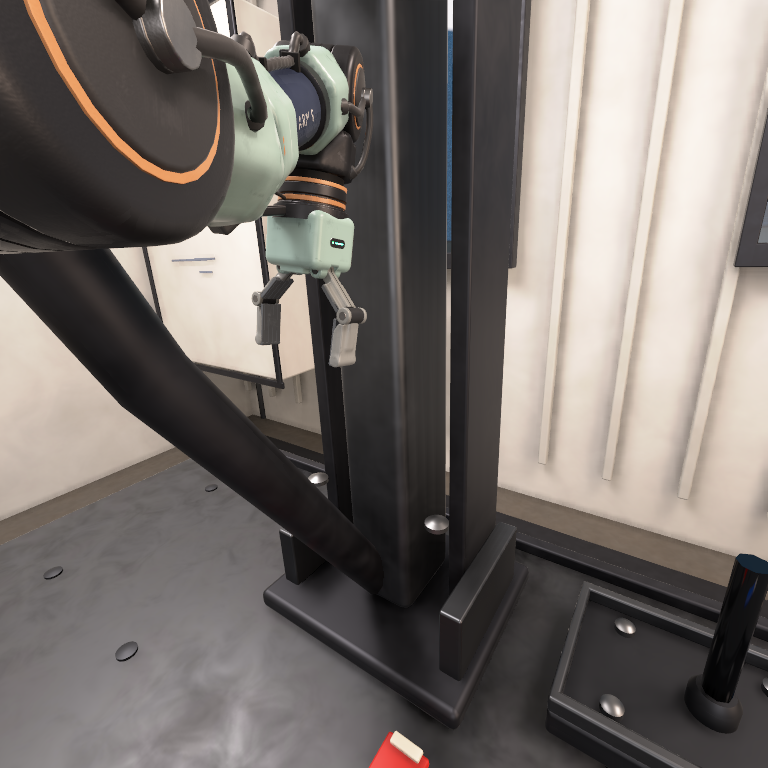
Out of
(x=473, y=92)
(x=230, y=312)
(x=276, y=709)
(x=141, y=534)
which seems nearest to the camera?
(x=473, y=92)

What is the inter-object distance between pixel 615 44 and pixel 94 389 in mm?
3205

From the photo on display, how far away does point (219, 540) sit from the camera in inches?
32.03

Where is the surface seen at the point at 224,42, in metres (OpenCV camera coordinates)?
(-0.043, -0.093, 0.112)

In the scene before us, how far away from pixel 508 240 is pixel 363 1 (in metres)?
0.276

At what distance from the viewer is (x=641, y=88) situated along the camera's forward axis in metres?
1.566

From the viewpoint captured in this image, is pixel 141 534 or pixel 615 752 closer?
pixel 615 752

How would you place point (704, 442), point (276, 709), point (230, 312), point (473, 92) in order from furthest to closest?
point (230, 312)
point (704, 442)
point (276, 709)
point (473, 92)

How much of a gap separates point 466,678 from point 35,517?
281.0 cm

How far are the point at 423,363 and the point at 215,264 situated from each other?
2.115 m

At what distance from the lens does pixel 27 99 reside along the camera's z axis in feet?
0.247

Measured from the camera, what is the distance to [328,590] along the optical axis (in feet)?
2.116

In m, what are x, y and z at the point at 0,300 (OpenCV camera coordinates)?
(-2.040, -0.444, 2.195)

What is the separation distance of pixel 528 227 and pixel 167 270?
6.991 feet

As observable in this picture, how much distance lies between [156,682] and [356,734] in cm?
27.9

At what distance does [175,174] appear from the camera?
0.370 ft

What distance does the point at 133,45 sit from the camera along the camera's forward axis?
9.4 cm

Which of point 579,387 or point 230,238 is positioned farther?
point 230,238

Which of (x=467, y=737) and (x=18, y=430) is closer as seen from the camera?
(x=467, y=737)

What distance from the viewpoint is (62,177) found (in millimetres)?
85

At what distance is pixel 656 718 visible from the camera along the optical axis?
451 mm

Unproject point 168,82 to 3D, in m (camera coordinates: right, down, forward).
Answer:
(-0.055, -0.077, 0.106)

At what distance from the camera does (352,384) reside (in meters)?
0.530
